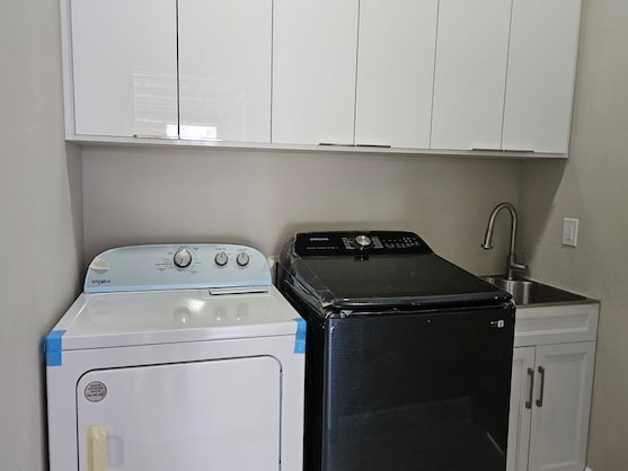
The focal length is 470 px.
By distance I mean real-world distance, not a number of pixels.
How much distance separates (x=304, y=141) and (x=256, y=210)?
0.45 meters

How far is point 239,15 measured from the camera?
5.31 feet

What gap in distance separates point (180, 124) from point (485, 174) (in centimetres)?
156

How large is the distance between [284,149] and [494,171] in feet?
4.02

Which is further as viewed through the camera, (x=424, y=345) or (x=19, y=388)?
(x=424, y=345)

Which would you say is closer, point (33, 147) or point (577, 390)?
point (33, 147)

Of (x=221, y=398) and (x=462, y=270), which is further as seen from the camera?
(x=462, y=270)

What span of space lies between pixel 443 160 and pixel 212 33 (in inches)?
50.3

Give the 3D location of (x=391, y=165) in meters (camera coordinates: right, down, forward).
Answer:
(0.38, -0.34, 2.25)

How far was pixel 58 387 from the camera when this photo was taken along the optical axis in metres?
1.23

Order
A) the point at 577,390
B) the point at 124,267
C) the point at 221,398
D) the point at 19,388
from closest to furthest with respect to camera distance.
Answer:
the point at 19,388 → the point at 221,398 → the point at 124,267 → the point at 577,390

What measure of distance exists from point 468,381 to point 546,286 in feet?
3.34

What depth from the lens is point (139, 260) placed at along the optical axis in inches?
68.7

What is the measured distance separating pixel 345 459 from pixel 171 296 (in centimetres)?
80

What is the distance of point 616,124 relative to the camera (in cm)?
193

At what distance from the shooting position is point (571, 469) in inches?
82.7

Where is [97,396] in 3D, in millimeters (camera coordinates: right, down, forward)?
(-586, 434, 1263)

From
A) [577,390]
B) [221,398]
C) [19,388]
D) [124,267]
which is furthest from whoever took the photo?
[577,390]

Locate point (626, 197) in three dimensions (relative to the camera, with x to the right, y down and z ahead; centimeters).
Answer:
(127, -15, 190)

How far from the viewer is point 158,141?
62.7 inches

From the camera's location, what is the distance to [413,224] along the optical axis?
232 centimetres

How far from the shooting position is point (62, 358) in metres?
1.23

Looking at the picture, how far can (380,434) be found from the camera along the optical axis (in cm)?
145
